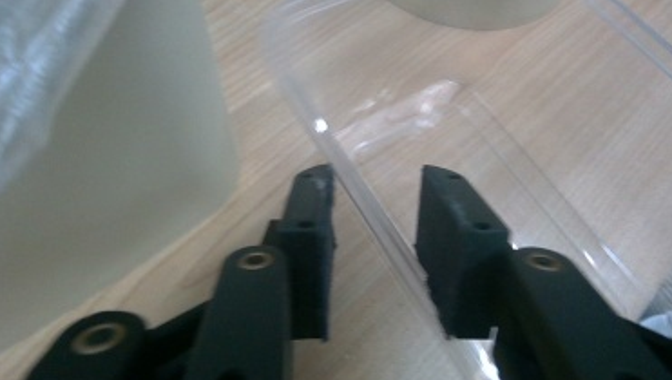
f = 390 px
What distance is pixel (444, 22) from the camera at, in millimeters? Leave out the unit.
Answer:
203
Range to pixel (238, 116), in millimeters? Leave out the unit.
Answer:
176
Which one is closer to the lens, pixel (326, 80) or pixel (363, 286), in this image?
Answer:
pixel (363, 286)
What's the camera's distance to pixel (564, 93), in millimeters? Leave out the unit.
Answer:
190
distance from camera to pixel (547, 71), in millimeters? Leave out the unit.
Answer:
195
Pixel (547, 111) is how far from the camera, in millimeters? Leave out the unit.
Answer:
185
